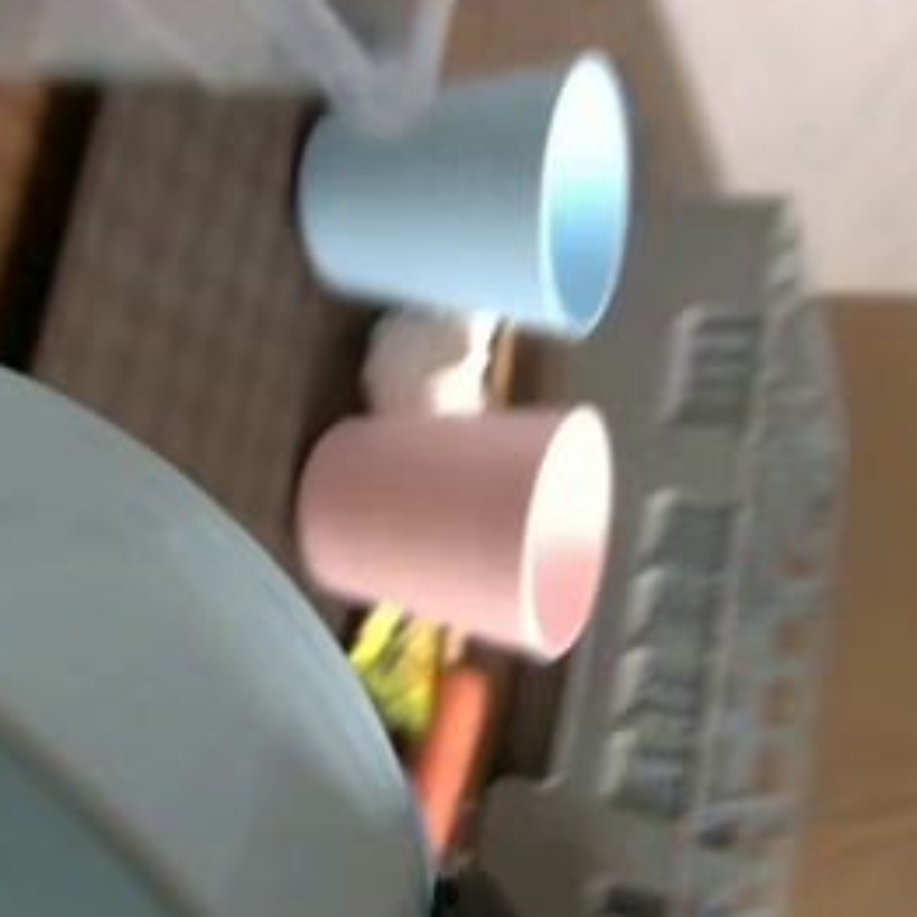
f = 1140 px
Prompt: For my lab report, what is the width of the light-blue cup near (467, 208)? Reply in plain English.
Response: Width-wise, the light-blue cup near (467, 208) comes in at 6.1 cm.

Prompt: The pink cup near (453, 509): how wide? Reply in plain English.
Response: The pink cup near (453, 509) has a width of 6.2 cm.

Prompt: Along the viewing direction, how far away is the light-blue cup near (467, 208)? Reply in plain English.
Response: The camera is separated from the light-blue cup near (467, 208) by 30.8 cm.

Prompt: In the real world, how long is the light-blue cup near (467, 208)? Reply in plain English.
Response: The actual length of the light-blue cup near (467, 208) is close to 10.3 cm.

Prompt: Estimate the real-world distance between the pink cup near (453, 509) and the light-blue cup near (467, 208). Reply in plain English.
Response: As the crow flies, the pink cup near (453, 509) to the light-blue cup near (467, 208) is 8.4 cm.

